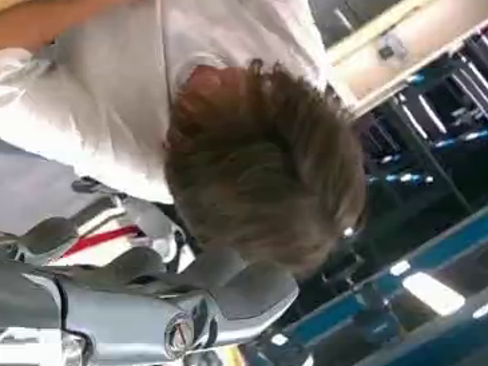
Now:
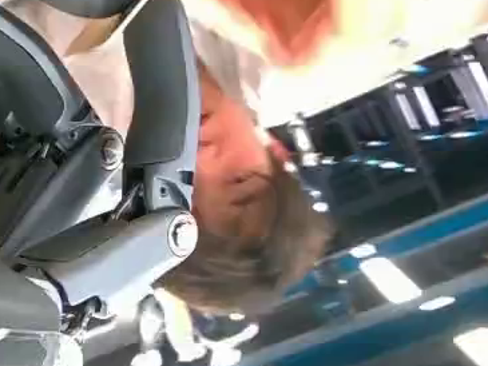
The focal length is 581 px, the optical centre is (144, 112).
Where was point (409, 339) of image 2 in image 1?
[467, 350]
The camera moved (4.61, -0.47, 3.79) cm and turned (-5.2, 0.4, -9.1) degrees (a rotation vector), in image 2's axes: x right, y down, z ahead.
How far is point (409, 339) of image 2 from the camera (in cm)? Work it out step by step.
Match in image 1: (467, 350)
Lens distortion: too large to triangulate
Depth by eye ~ 367.6 cm
